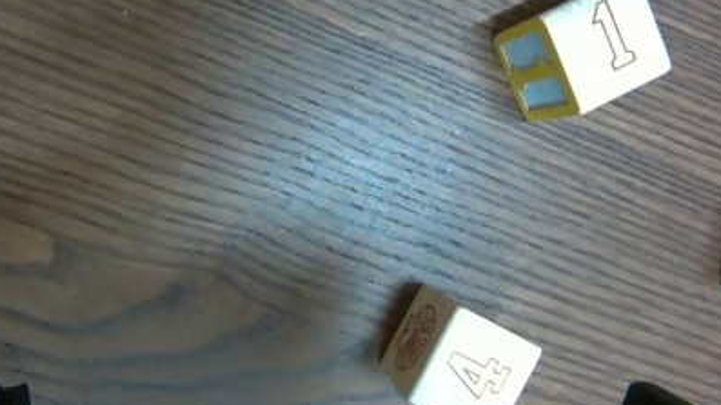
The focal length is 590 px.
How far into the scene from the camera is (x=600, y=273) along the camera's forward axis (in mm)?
209

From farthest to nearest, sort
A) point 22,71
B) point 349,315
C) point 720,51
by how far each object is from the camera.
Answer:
point 720,51 → point 349,315 → point 22,71

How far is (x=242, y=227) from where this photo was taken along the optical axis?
0.179m

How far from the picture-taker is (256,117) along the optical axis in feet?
0.583

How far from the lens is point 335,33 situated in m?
0.182

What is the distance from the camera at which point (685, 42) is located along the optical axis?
211 mm

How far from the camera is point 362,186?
0.614ft

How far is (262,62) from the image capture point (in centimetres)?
17.7

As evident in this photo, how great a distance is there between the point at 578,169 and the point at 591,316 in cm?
5.0

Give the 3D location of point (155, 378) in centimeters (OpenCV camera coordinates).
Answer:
(-6.3, 5.4, 17.5)

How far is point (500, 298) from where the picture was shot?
0.659ft

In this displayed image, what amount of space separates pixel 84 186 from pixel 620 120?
174mm

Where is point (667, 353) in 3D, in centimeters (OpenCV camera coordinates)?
(10.7, 5.3, 21.7)

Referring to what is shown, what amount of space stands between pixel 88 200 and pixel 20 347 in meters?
0.048

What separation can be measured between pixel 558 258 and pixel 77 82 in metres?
0.163

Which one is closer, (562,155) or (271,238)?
(271,238)

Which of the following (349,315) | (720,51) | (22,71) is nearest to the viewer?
(22,71)

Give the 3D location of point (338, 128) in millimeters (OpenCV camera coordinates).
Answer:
(-7, -23, 184)

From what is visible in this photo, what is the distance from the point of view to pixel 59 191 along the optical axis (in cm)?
16.5

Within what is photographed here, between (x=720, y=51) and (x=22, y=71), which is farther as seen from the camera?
(x=720, y=51)

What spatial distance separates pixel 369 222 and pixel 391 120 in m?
0.033

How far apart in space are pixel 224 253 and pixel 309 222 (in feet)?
0.092

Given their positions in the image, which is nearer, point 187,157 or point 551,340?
point 187,157
